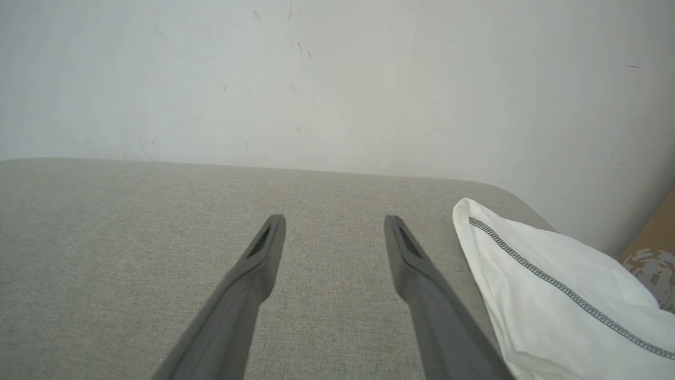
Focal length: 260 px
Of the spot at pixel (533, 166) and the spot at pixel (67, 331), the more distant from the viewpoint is the spot at pixel (533, 166).
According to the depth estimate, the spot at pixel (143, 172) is 424 mm from the camera.
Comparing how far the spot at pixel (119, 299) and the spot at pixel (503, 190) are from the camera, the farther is the spot at pixel (503, 190).
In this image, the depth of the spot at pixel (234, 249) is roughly 271 mm.
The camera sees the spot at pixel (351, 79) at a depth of 528 mm.
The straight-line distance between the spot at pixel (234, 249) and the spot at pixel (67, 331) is 140 mm.
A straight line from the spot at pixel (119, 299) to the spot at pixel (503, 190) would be 576 mm long.
